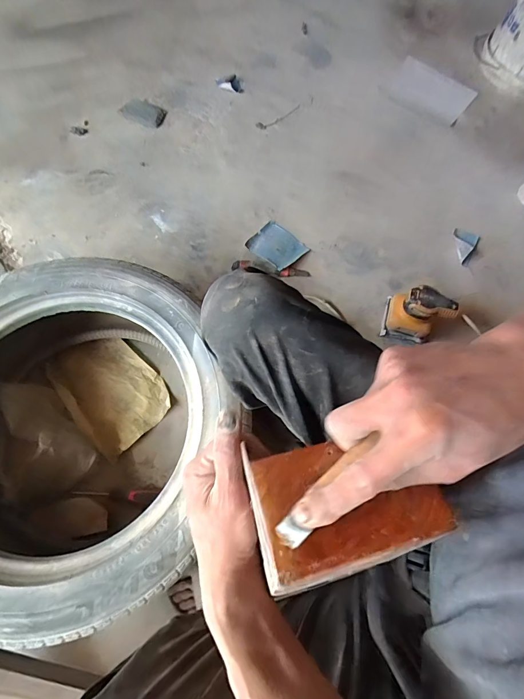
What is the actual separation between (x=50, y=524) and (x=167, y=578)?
313 millimetres

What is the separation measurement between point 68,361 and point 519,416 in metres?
0.812

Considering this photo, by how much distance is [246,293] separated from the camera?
33.3 centimetres

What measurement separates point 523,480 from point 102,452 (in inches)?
27.57

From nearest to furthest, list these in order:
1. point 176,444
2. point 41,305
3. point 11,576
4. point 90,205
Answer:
point 11,576 < point 41,305 < point 176,444 < point 90,205

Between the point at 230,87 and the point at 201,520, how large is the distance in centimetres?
127.7

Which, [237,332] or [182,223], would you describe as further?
[182,223]

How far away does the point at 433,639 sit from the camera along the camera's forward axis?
285 mm

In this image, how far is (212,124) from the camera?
1.060 m

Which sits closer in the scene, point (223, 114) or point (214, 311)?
point (214, 311)

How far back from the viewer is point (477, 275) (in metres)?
0.946

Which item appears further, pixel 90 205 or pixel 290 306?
pixel 90 205

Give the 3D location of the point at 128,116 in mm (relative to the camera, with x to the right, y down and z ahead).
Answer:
(-394, -688, 1025)

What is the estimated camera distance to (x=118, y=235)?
90.0 cm

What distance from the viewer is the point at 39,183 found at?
0.949 m

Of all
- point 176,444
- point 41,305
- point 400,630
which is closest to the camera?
point 400,630

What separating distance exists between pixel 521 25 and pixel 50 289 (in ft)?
5.101

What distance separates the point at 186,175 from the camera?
39.87 inches

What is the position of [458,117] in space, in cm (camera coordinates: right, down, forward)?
(65.8, -77.7, 116.2)

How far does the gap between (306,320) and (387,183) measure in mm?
975

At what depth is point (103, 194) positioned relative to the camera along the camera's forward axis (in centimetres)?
93.2

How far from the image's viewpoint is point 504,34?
3.652 ft

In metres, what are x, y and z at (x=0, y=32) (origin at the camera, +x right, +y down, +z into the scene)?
(-0.812, -0.984, 1.077)
